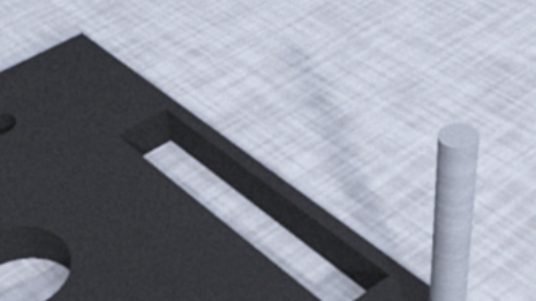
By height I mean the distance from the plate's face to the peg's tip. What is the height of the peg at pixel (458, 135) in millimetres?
64 mm
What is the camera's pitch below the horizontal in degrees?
39°
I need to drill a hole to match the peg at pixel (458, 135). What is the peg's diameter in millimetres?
8 mm
